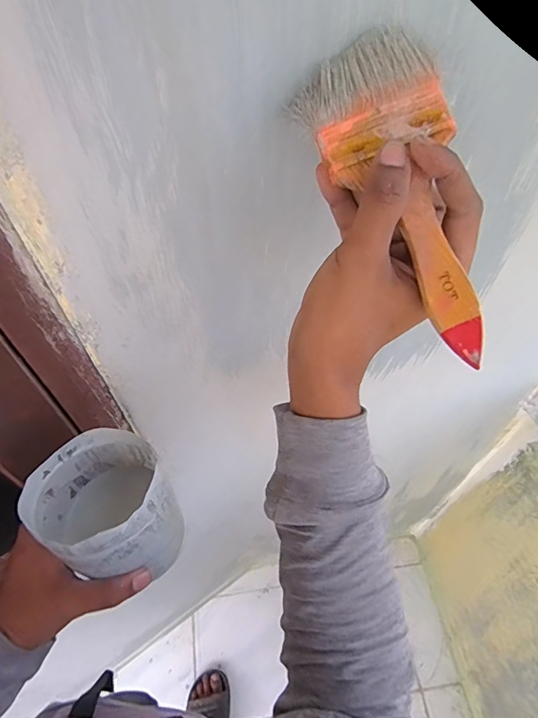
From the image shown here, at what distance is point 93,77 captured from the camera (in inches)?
9.07

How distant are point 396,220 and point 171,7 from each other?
0.515ft

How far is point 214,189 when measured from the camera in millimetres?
300

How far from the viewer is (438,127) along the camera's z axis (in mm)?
227

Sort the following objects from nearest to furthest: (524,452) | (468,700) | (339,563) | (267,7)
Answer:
(267,7) → (339,563) → (524,452) → (468,700)

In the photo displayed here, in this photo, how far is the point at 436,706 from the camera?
1.126 m

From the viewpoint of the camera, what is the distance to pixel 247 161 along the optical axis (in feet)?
0.943

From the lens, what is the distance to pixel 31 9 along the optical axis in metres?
0.200

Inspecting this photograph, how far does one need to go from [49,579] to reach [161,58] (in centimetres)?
34.3

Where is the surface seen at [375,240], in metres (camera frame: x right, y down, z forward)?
(0.054, -0.060, 0.220)

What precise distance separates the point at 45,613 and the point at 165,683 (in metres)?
1.090

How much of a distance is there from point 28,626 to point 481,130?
476mm

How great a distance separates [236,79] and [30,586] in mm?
362

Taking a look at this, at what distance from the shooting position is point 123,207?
0.288 metres

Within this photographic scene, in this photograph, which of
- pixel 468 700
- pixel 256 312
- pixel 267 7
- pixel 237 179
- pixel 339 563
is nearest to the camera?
pixel 267 7

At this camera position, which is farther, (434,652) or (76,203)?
(434,652)

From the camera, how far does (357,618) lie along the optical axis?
264 mm

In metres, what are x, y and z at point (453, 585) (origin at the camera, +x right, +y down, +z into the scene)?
(0.495, 0.608, 1.175)

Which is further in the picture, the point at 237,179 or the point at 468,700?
the point at 468,700

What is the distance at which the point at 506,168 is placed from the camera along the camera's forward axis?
0.332 m

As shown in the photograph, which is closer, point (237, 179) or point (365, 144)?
point (365, 144)

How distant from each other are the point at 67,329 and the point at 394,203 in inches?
10.02

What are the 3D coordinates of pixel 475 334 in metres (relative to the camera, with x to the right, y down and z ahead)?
(0.101, -0.012, 0.214)
